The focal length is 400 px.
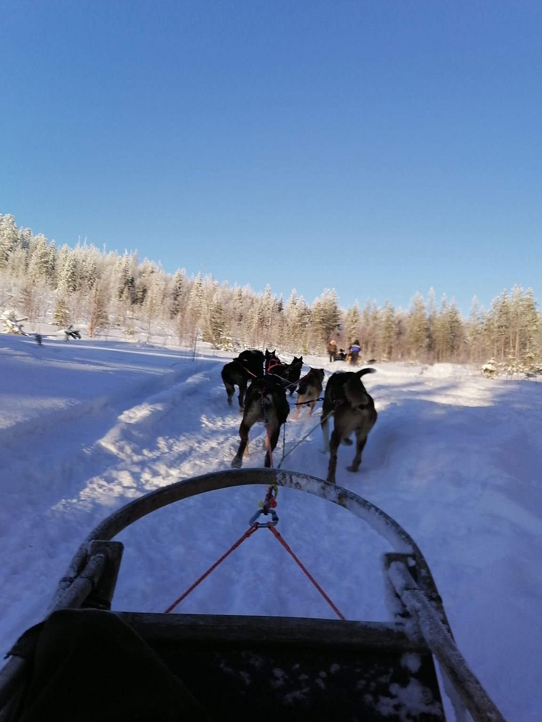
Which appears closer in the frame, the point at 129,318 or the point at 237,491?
the point at 237,491

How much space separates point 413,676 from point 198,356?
2761 cm

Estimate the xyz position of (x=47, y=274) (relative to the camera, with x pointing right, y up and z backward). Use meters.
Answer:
(-37.86, 14.69, -68.70)

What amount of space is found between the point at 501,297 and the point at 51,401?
58.8 m

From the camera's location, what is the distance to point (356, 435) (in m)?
5.86

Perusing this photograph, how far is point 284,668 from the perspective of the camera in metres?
1.10

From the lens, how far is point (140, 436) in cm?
639

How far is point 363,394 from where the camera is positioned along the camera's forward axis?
5.49m

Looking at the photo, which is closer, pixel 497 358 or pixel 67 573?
pixel 67 573

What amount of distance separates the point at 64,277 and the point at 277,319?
33833 mm

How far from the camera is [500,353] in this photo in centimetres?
5004

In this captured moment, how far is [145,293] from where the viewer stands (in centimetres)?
7326

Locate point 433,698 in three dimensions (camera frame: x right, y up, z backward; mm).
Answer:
(425, -885, -1032)

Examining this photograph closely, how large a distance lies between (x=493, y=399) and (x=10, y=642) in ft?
31.4

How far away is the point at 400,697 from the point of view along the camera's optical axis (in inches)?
41.0

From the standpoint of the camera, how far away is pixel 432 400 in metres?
8.94

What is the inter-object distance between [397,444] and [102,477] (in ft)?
13.6

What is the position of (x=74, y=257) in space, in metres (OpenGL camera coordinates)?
(-34.05, 17.93, -70.09)

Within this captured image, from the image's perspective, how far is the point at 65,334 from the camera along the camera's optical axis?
984 inches

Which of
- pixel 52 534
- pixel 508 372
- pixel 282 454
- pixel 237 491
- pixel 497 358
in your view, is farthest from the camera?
pixel 497 358

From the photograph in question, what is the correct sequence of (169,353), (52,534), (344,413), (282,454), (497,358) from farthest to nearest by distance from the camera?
(497,358)
(169,353)
(282,454)
(344,413)
(52,534)

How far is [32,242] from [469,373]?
82.1 metres

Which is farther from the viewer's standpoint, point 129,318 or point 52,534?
point 129,318
